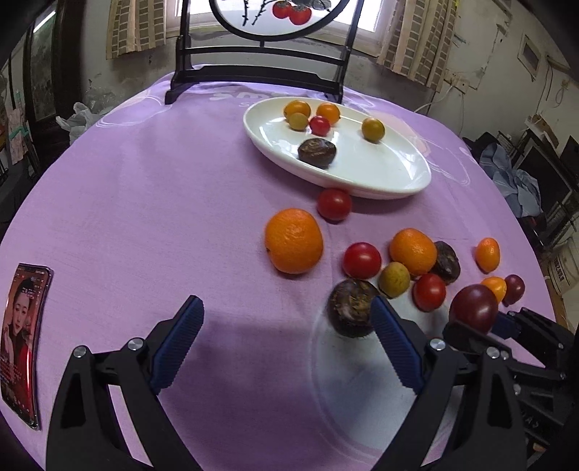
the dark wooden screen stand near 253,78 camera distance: 38 cm.
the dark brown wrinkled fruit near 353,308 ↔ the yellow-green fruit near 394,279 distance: 5 cm.
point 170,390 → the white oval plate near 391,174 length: 32 cm.
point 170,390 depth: 10 cm.
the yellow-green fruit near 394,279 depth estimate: 15 cm.
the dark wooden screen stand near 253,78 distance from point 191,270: 43 cm.
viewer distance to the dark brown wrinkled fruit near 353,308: 13 cm.
